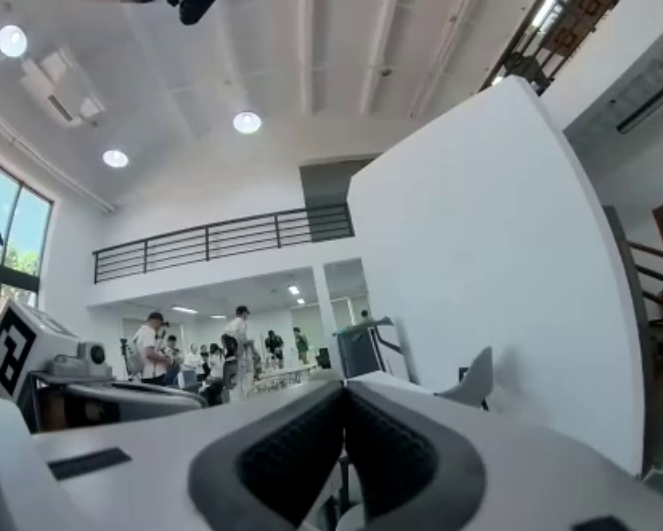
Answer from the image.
Out of the surface at (484, 393) and the white partition at (490, 260), which one is the farther away?
white partition at (490, 260)
Depth-wise, the surface at (533, 360) or the surface at (459, 212): which comes first?
surface at (533, 360)
The surface at (291, 214) closer than the surface at (509, 316)? (Y/N)
N
Determine whether the surface at (509, 411) is located at a distance greater than 2m from the camera. (Y/N)
N
